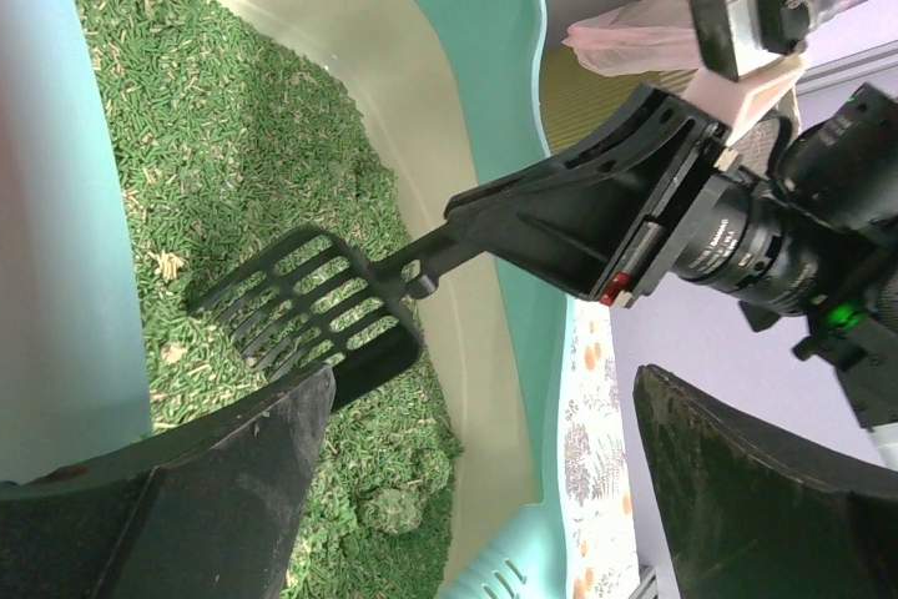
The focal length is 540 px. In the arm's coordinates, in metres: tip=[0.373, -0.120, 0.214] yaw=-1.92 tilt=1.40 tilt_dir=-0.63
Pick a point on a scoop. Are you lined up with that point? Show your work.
Scoop: pixel (303, 312)
Going straight down, the gripper lands at: (138, 424)
Error right in the picture: about 0.055 m
Error up in the picture: about 0.066 m
Picture right, in the arm's axes = (cos(yaw), sin(yaw)) = (cos(-1.92), sin(-1.92)) = (-0.342, -0.940)
Picture up, in the arm's axes = (-sin(yaw), cos(yaw)) = (0.940, -0.342)
Move = error right * picture right + error up * picture up = 0.055 * (-0.342, -0.940) + 0.066 * (0.940, -0.342) = (0.043, -0.074) m
New position = tip + move = (0.373, -0.120) + (0.043, -0.074) = (0.416, -0.194) m
Length of the move = sqrt(0.043^2 + (-0.074)^2) = 0.086 m
Lined up (within 0.02 m)? 0.086 >= 0.02, so no
